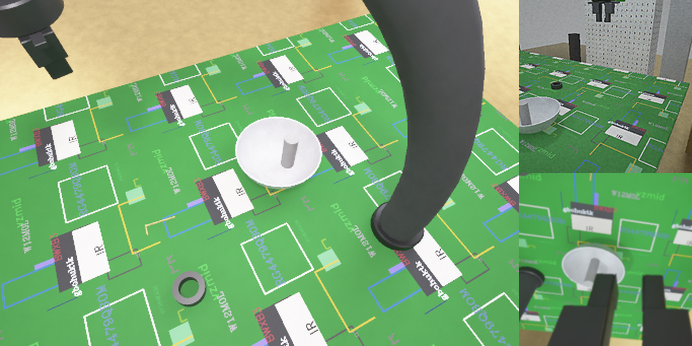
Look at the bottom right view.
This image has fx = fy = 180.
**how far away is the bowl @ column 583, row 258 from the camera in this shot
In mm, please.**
Roughly 546 mm.

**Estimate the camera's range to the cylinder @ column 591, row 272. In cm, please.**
That's 50.3 cm.

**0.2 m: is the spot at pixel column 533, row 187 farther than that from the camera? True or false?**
true

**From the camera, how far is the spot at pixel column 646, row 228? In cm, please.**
Estimated at 44.0 cm.

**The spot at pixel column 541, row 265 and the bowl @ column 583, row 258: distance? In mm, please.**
146 mm

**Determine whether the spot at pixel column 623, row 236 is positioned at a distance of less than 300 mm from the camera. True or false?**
false

